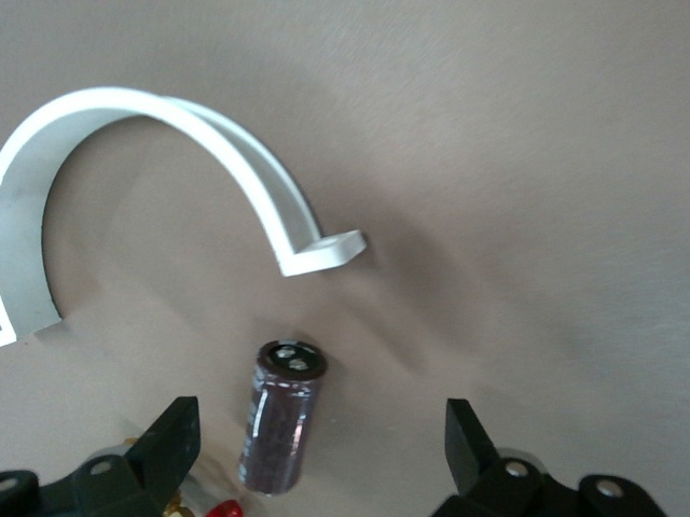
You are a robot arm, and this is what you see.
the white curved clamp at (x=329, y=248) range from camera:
148 mm.
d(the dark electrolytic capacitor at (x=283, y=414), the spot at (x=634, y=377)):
136 mm.
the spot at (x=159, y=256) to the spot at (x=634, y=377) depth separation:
41 mm.
